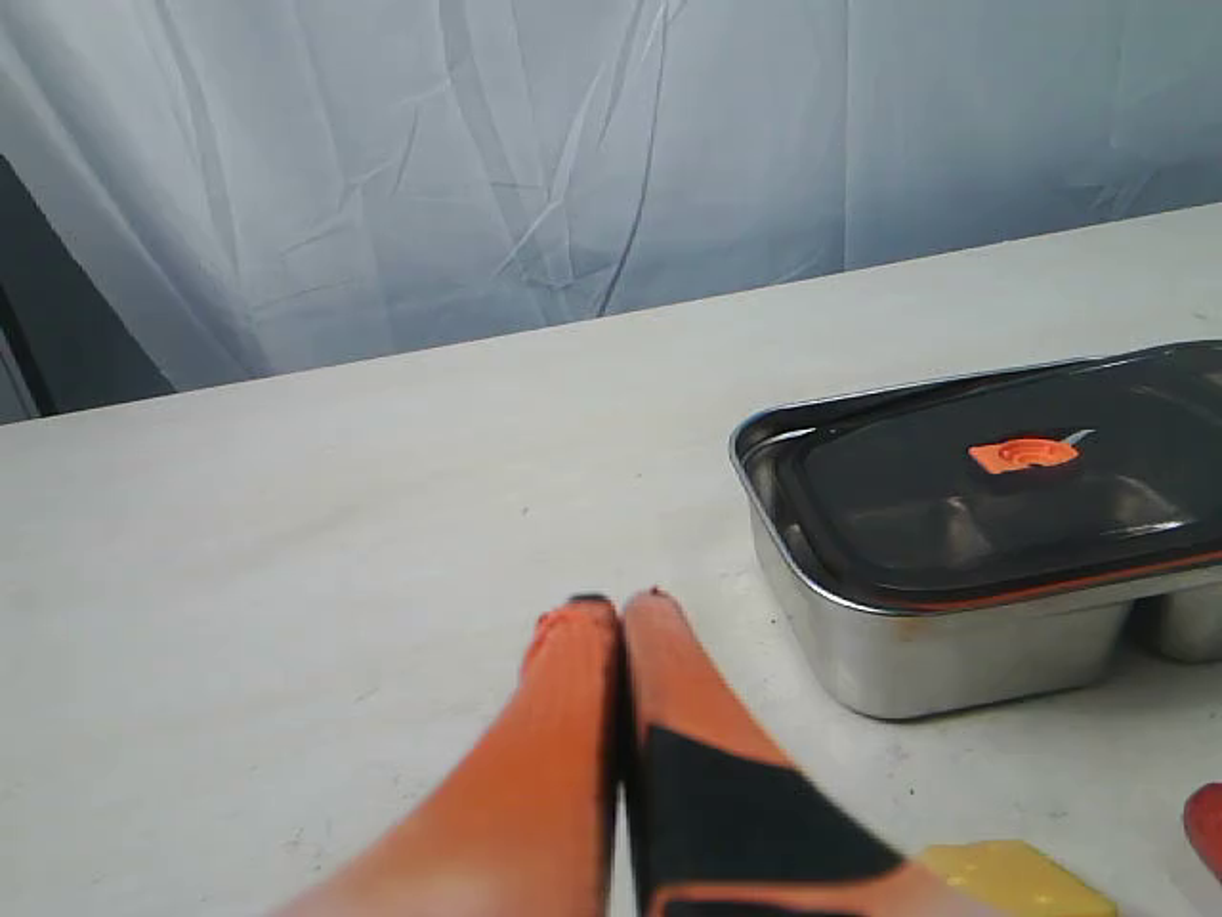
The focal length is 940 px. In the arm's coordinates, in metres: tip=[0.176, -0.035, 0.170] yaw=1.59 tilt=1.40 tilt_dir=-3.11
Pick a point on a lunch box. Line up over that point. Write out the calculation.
Lunch box: pixel (953, 648)
Going straight down, the gripper lands: below the image
Gap right in the image ~ 0.109 m
Gap up in the image ~ 0.148 m
Image right, in the arm's axes = (cos(yaw), sin(yaw)) = (cos(1.59), sin(1.59)) = (-0.019, 1.000)
Image up, in the arm's axes = (-sin(yaw), cos(yaw)) = (-1.000, -0.019)
Move = gap right * image right + gap up * image up = 0.109 * (-0.019, 1.000) + 0.148 * (-1.000, -0.019) = (-0.150, 0.106) m
Target = tip + move = (0.176, -0.035) + (-0.150, 0.106) = (0.026, 0.071) m
Distance to move = sqrt((-0.150)**2 + 0.106**2) = 0.184 m
Lined up to begin with (within 0.02 m)? 0.184 >= 0.02, so no
